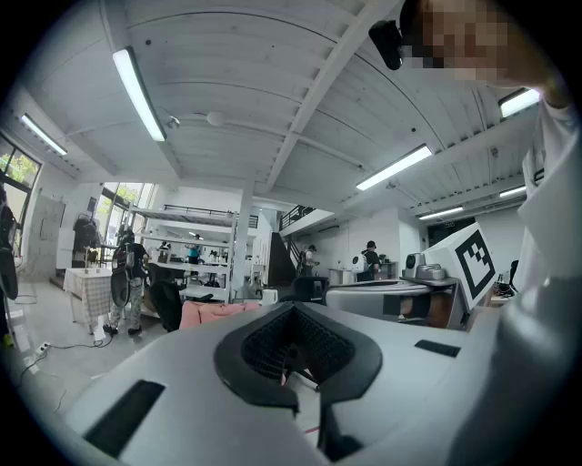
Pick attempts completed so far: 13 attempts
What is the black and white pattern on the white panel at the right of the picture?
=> A square printed marker
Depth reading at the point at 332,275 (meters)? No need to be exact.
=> 5.2 metres
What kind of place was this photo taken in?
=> An indoor workshop or lab
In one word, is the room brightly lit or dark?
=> Bright
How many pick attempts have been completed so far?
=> 13 attempts have been completed so far.
